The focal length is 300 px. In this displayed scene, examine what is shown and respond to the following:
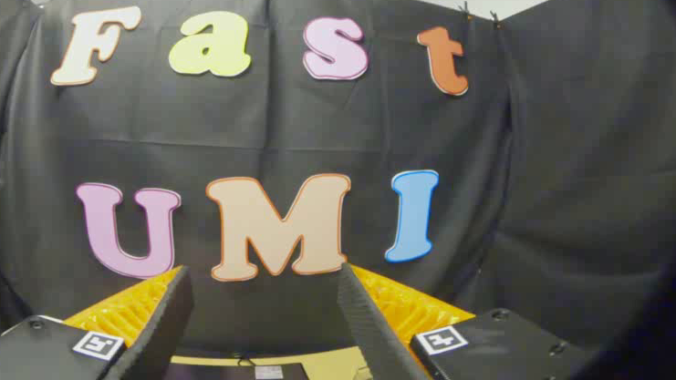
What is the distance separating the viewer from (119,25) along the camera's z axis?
0.586 metres

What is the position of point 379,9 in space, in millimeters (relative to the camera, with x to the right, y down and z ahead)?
(173, -662, 811)

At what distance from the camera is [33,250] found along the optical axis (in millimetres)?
505

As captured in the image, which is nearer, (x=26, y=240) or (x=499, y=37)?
(x=26, y=240)

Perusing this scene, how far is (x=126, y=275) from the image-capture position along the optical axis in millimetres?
608

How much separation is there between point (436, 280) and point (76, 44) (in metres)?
1.419

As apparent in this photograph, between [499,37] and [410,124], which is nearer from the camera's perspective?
[410,124]

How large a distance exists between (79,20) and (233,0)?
535mm

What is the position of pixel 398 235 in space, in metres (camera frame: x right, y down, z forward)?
(0.172, 0.148, 0.823)

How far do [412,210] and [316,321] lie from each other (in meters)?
0.440

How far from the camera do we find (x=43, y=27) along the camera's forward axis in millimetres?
470

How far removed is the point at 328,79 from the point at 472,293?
971 mm

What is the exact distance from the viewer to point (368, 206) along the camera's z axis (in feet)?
2.578

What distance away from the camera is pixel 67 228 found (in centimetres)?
55.2

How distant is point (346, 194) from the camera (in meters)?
0.763

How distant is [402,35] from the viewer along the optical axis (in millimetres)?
828
